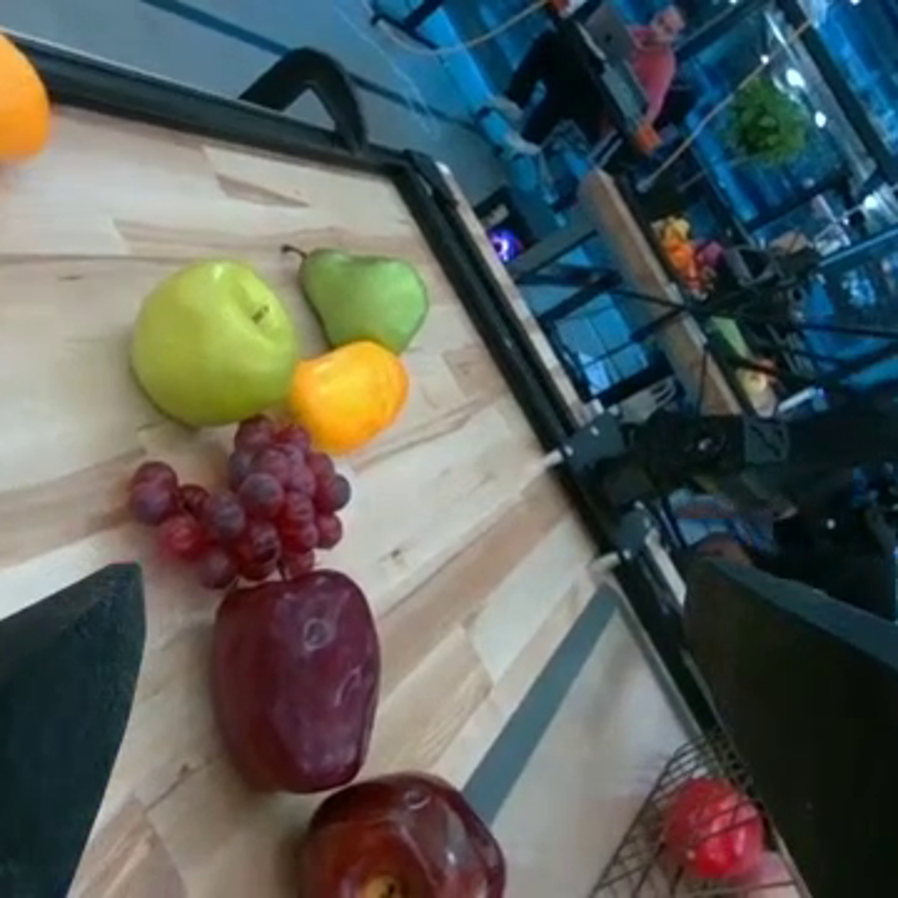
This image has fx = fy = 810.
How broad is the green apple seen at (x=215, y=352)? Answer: 3.0 in
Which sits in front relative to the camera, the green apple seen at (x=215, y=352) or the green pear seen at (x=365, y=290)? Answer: the green apple
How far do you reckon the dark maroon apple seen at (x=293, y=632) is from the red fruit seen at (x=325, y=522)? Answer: 3.1 in
